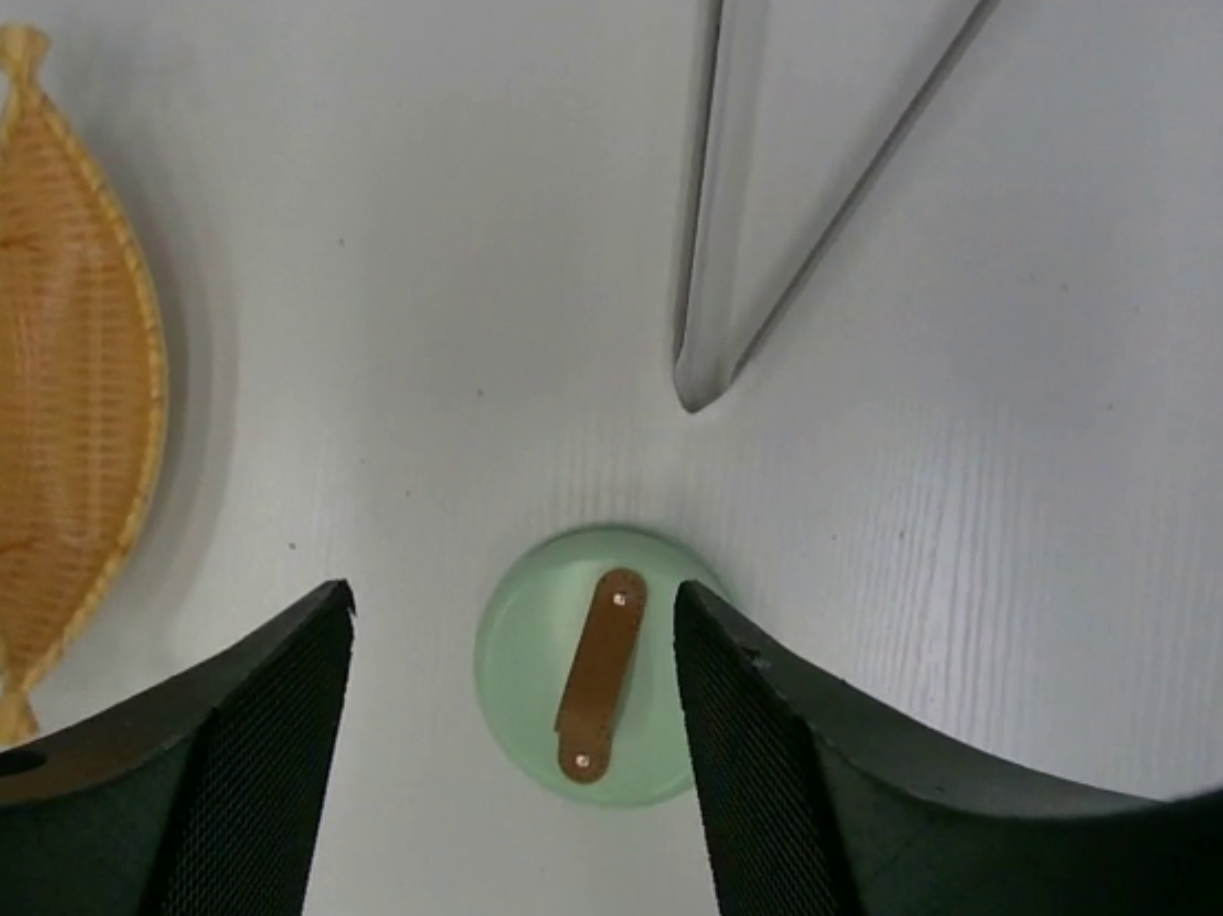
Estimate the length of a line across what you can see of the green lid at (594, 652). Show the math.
Physical size: about 10.4 cm
Edges: (567, 796), (618, 527)
Size in the image = sqrt((618 - 567)^2 + (796 - 527)^2) = 274 px
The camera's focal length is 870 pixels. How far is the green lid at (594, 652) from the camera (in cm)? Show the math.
Distance = focal length * physical size / size in the image = 870 * 10.4 / 274 = 33.0 cm
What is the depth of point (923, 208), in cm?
31.3
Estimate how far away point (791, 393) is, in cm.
32.7
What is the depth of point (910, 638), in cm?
31.9
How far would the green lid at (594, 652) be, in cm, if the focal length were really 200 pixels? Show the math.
Distance = focal length * physical size / size in the image = 200 * 10.4 / 274 = 7.6 cm
